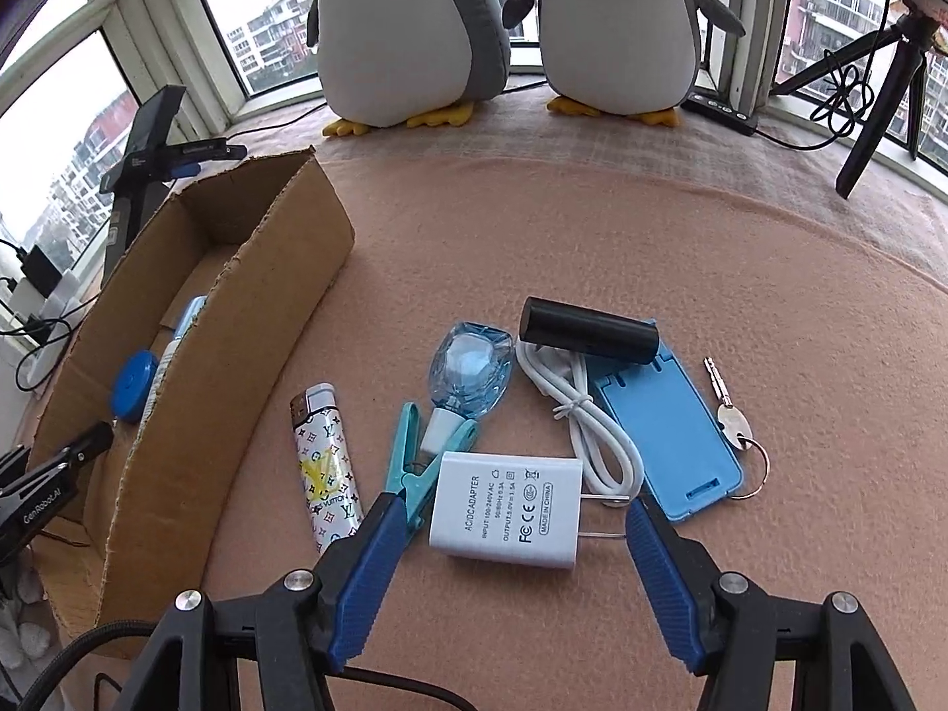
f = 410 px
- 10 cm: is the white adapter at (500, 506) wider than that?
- nope
